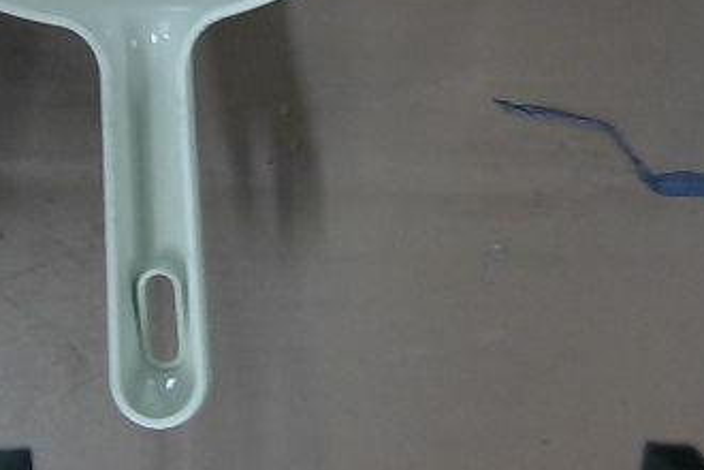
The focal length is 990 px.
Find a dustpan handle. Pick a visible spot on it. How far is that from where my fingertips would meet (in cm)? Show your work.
Where the fingertips would meet: at (333, 469), depth ≈ 16.0 cm
Dustpan handle: at (154, 261), depth ≈ 32.1 cm
Ahead = object depth − fingertip depth = 32.1 − 16.0 = 16.1 cm
Right of the fingertips ≈ -4.6 cm
Down from the fingertips ≈ -0.9 cm
Straight-line distance = √(ahead² + right² + down²) = √(16.1² + (-4.6)² + (-0.9)²) = 16.8 cm
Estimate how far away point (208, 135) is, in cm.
39.3
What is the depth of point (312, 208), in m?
0.40
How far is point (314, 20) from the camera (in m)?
0.38
